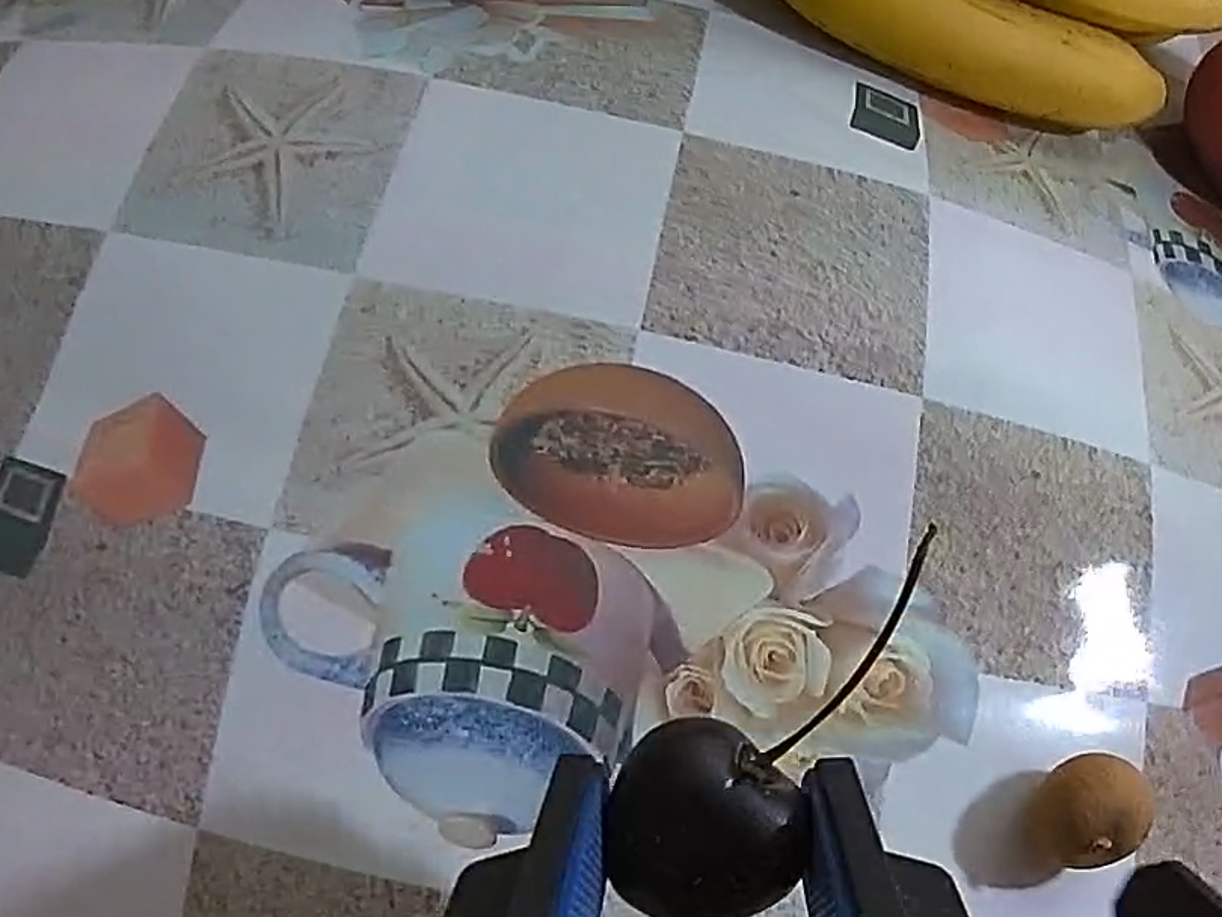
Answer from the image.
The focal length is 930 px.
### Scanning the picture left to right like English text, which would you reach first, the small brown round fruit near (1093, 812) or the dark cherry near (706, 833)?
the dark cherry

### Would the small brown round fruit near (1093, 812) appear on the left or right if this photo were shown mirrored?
left

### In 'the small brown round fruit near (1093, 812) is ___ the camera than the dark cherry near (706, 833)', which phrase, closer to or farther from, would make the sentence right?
farther from

